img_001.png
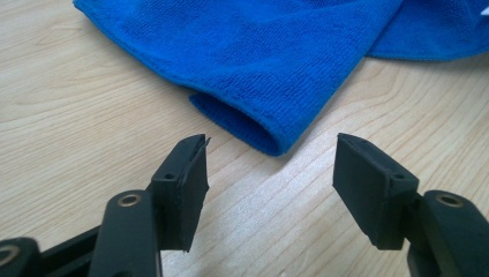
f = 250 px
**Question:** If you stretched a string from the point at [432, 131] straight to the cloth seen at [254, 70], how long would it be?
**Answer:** 11.1 centimetres

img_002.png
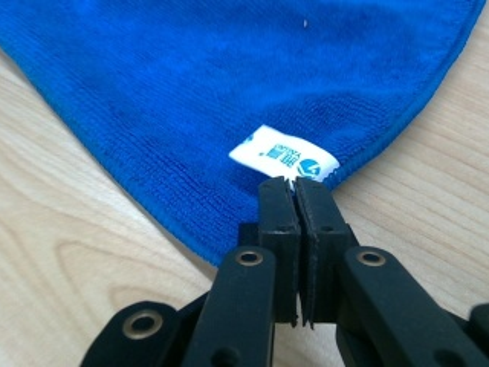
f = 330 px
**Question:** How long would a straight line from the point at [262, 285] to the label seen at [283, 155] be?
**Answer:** 5.9 centimetres

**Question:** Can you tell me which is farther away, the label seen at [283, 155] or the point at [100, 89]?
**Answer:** the point at [100, 89]

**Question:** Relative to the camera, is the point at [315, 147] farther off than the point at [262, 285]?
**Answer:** yes

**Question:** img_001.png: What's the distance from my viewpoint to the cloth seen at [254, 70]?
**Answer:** 14.1 centimetres

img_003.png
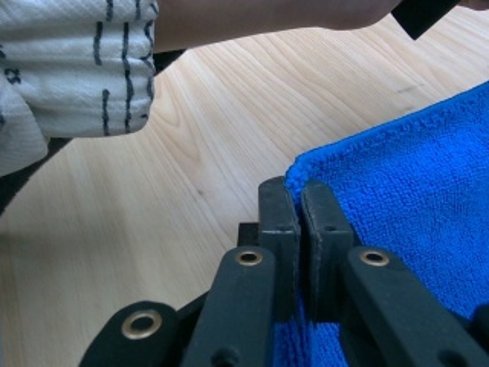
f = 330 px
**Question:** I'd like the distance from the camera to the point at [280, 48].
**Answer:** 31.9 centimetres

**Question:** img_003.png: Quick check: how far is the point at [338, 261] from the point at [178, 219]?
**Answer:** 13.7 centimetres

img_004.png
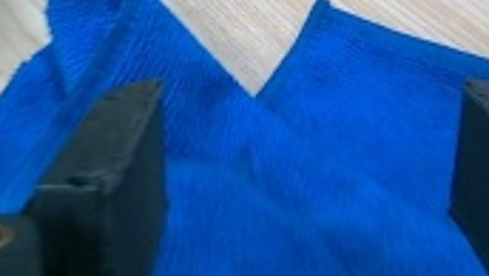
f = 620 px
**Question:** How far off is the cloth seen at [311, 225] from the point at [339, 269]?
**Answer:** 1.4 centimetres

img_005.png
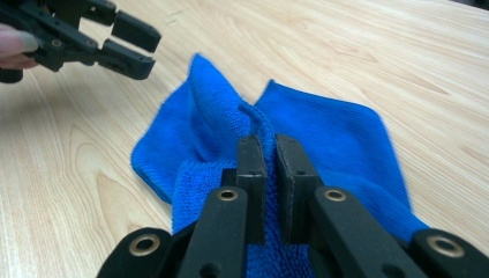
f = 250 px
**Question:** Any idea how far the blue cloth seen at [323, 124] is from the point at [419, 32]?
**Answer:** 21.0 centimetres

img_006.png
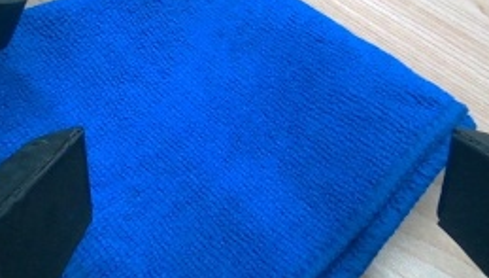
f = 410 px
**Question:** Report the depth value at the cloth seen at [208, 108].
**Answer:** 15.0 centimetres

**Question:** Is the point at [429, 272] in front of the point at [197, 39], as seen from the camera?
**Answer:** yes

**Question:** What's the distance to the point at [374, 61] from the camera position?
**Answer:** 15.0 centimetres

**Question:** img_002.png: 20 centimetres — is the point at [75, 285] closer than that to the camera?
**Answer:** yes

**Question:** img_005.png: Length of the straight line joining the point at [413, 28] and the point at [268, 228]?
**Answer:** 33.7 centimetres

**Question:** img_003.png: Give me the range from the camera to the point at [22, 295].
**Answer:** 17.1 centimetres

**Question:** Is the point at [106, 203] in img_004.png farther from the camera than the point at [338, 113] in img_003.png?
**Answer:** no

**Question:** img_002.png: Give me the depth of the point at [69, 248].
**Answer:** 12.5 centimetres

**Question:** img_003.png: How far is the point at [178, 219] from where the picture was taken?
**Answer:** 19.7 centimetres

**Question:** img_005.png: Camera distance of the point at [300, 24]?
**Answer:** 32.5 centimetres

